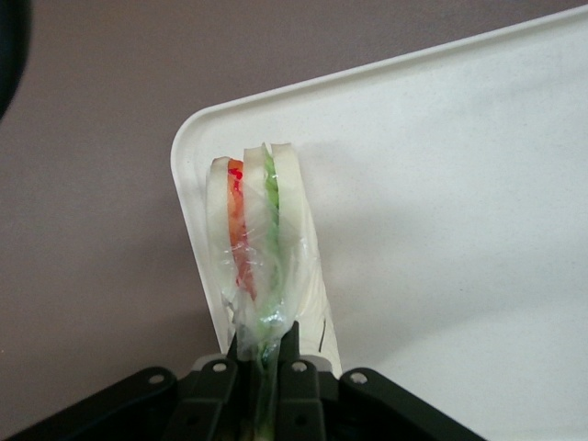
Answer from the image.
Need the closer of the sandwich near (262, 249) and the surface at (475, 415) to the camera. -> The sandwich near (262, 249), I think.
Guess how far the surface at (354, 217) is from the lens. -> Approximately 22 centimeters.
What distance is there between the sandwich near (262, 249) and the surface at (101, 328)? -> It's about 18 centimeters.
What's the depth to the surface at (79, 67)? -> Looks like 23 centimeters.
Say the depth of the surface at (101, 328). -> 27 centimeters, roughly.
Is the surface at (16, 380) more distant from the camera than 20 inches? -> No
